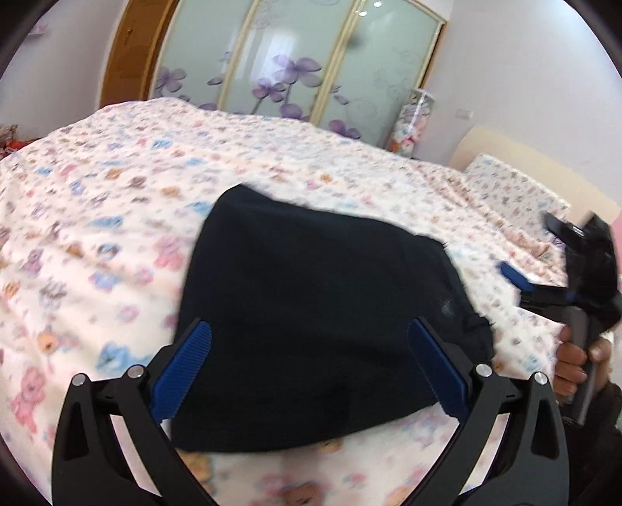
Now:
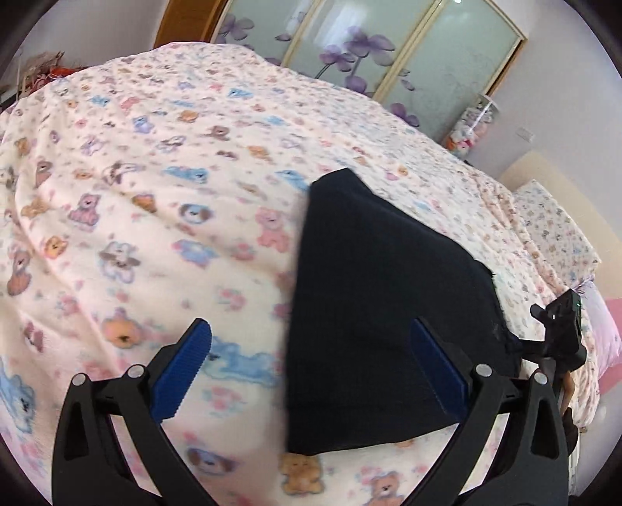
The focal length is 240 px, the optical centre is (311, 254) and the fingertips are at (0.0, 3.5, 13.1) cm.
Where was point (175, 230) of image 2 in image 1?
[93, 266]
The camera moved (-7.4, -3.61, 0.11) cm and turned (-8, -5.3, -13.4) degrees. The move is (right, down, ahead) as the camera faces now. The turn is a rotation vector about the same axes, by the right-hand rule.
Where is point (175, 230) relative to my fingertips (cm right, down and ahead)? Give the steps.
In image 1: (93, 266)
Lens distortion: too large to triangulate
Depth ≈ 16.1 cm
Right of the camera ≈ -10.4 cm
Down from the camera ≈ -1.9 cm
Offset = (right, down, depth) - fingertips = (-10.4, -1.9, 16.1) - (0.0, 3.5, 13.1) = (-10.4, -5.4, 3.0) cm
Between the fingers? no
